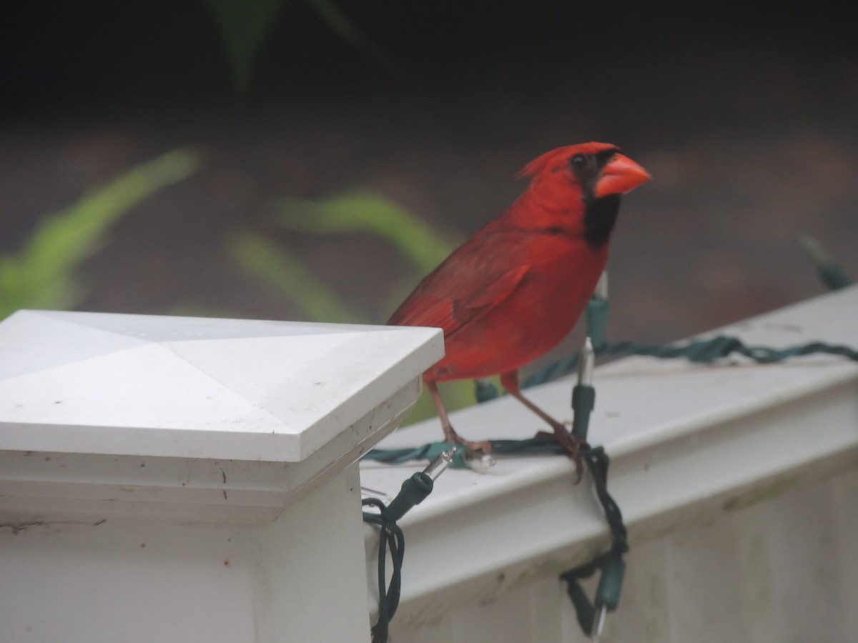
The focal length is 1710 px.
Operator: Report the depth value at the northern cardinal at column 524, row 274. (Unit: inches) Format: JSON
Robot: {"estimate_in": 26.6}
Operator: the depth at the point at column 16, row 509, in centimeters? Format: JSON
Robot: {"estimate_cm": 48.7}
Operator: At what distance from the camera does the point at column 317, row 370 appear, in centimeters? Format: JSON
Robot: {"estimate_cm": 48.7}
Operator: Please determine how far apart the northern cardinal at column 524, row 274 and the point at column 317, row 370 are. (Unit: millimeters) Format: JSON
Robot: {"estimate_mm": 205}
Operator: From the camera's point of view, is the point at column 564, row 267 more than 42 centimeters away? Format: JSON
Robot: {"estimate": true}
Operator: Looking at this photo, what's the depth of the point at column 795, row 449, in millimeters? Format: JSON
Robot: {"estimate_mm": 759}
